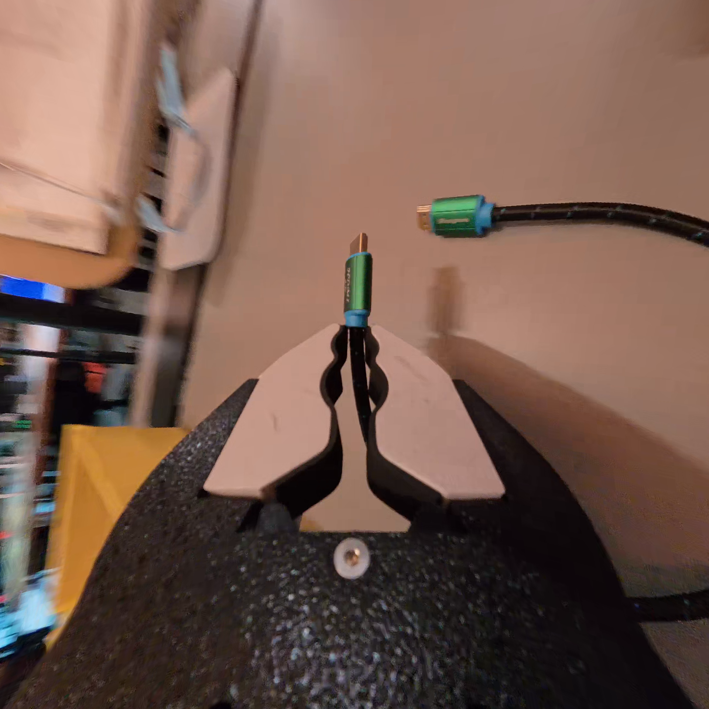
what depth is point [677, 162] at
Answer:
0.117 meters
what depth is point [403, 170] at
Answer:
0.196 meters
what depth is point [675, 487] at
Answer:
0.112 meters
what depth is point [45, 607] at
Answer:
3.818 meters
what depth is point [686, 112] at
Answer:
0.116 meters
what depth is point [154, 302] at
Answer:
0.463 meters
